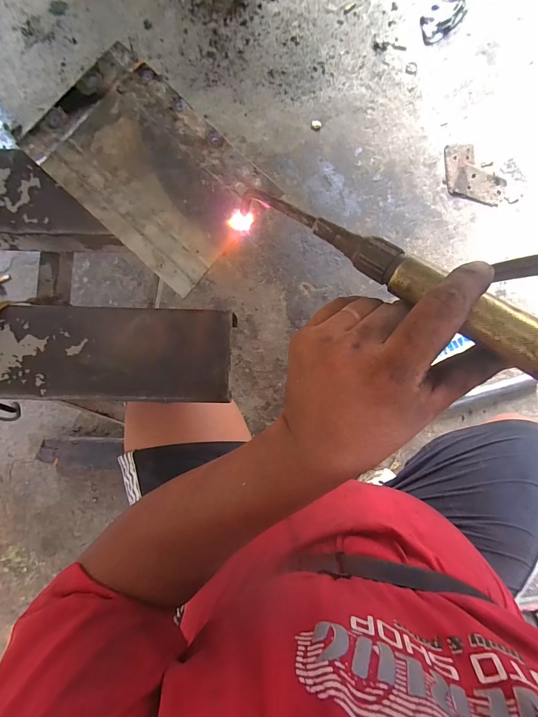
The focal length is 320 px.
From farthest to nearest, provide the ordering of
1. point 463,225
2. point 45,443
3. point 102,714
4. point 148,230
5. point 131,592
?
point 463,225 → point 45,443 → point 148,230 → point 131,592 → point 102,714

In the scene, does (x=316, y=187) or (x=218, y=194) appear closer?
(x=218, y=194)

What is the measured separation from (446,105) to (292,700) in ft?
3.912

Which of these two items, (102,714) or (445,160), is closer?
(102,714)

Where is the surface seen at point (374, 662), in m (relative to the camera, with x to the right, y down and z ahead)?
(0.062, 0.179, 0.191)

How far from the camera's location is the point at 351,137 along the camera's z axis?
871 mm

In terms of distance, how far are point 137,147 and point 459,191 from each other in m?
0.833

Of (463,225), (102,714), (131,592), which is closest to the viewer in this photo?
(102,714)

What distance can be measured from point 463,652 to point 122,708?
0.692 ft

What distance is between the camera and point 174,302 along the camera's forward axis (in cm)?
85.7

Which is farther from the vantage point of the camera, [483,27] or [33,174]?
[483,27]

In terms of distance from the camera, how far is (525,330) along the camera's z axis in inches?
6.76

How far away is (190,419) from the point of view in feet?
1.434

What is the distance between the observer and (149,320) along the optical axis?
0.339 m

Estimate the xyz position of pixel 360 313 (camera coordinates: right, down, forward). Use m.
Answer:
(0.057, -0.028, 0.202)

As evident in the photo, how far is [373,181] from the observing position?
0.865 metres

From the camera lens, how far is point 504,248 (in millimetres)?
839

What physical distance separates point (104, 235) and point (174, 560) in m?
0.320

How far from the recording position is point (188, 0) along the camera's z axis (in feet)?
2.968

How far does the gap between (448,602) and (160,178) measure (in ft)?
1.557

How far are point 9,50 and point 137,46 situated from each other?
367mm

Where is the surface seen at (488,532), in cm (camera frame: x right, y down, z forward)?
(30.5, 24.2, 45.0)

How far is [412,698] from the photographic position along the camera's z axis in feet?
0.577
